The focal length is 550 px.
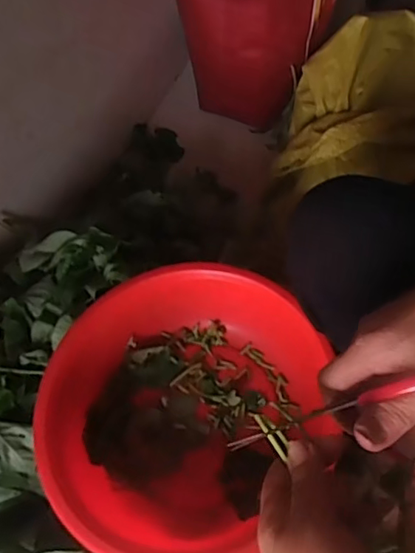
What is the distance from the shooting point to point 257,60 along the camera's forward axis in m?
0.982

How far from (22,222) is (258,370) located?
0.436 meters

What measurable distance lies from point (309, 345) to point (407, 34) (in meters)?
0.727

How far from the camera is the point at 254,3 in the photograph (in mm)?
859

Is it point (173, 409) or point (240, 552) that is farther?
point (173, 409)

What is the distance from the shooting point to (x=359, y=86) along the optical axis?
3.035 ft

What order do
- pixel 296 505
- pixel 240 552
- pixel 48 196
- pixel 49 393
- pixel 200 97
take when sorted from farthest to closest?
pixel 200 97, pixel 48 196, pixel 49 393, pixel 240 552, pixel 296 505

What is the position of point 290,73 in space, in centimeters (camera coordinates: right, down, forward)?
(15.9, -38.5, 100.5)

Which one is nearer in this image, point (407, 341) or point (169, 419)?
point (407, 341)

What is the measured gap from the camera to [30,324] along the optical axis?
2.398ft

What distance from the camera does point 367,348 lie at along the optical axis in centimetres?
34.7

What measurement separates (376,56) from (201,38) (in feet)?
1.068

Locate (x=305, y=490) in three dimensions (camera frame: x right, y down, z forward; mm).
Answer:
(57, 119, 316)

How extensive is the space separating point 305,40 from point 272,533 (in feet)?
2.914

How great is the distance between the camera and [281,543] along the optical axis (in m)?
0.294

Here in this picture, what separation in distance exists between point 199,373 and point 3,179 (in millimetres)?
397

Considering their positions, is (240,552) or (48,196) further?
(48,196)

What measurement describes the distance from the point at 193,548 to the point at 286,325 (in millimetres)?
229

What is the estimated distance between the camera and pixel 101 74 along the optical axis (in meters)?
0.961

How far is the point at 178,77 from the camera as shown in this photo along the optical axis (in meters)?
1.186

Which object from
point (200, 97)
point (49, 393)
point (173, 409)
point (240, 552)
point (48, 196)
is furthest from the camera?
point (200, 97)

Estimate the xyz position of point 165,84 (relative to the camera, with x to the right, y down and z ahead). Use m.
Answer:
(-0.084, -0.411, 1.172)

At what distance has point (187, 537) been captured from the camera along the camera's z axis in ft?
1.872
